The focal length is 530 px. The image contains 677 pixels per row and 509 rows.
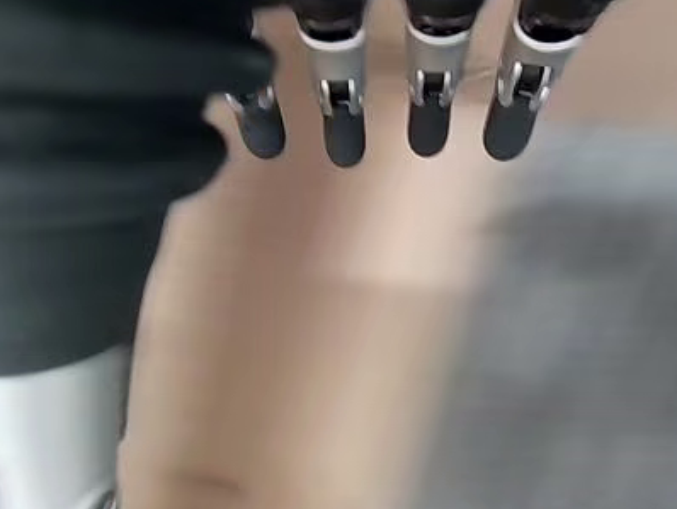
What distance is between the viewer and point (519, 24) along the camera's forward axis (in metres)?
0.138

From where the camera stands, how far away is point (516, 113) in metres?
0.161

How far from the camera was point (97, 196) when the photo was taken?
2.09 inches

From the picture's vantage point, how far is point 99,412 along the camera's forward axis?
69 millimetres

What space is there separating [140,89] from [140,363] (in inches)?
15.36

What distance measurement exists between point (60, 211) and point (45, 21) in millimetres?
17

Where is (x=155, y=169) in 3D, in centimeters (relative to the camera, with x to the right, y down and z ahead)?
(-2.0, -0.9, 5.8)

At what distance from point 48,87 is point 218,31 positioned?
0.78 inches

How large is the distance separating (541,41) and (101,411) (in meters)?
0.133

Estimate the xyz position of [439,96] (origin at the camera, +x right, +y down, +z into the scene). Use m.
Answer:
(0.032, -0.051, 0.175)

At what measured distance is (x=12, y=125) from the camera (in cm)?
4.5

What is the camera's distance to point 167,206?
7.0 cm

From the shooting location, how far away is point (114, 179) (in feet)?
0.177

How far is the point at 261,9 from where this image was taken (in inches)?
2.61

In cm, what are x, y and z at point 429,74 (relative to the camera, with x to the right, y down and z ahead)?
(2.8, -5.5, 16.5)

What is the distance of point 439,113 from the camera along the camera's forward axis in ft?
0.598
